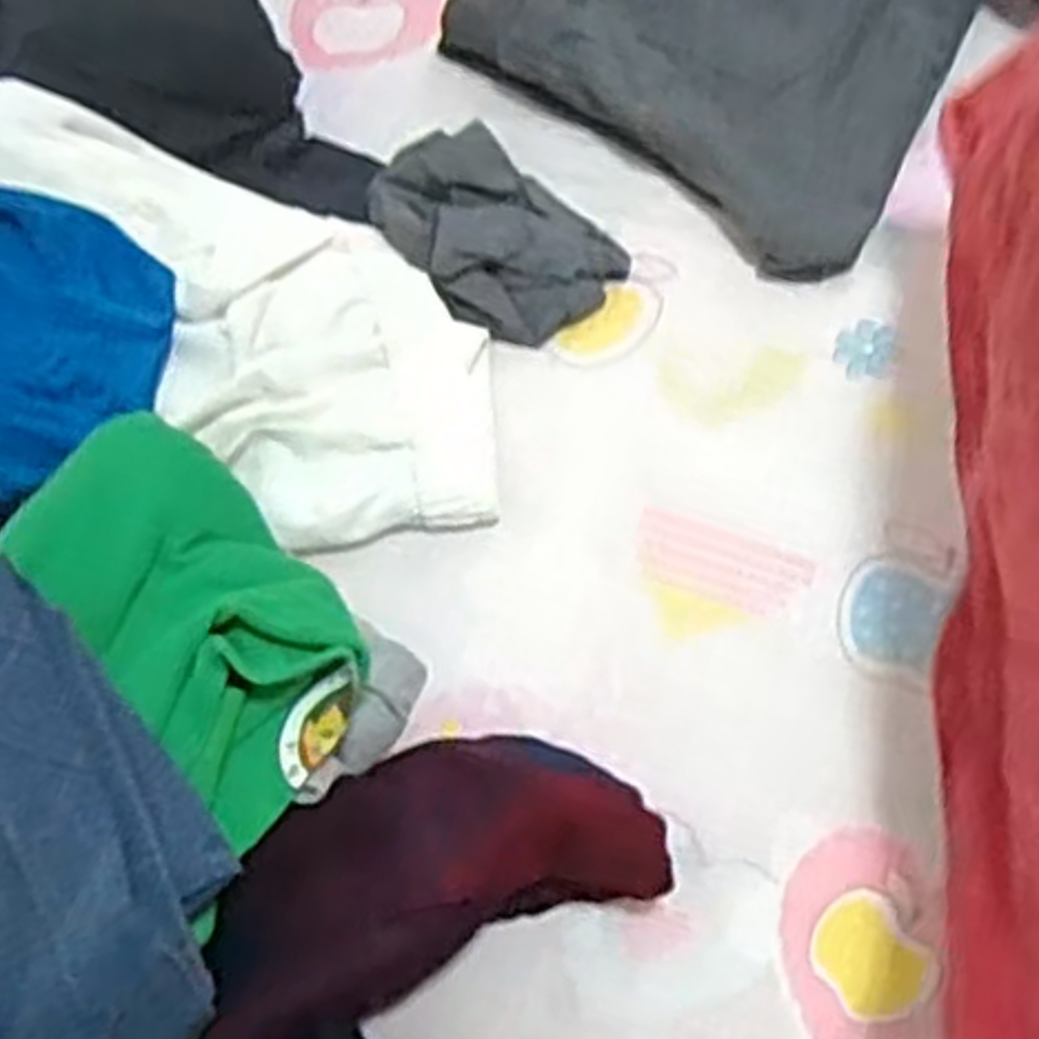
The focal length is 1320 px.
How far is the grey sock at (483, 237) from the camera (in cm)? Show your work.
Endpoints: (394, 155), (586, 323)
True size ≈ 15.0 cm
Apparent size = √((586 − 394)² + (323 − 155)²) = 255 px
Distance = focal length × true size ÷ apparent size = 1320 × 15.0 ÷ 255 = 77.6 cm
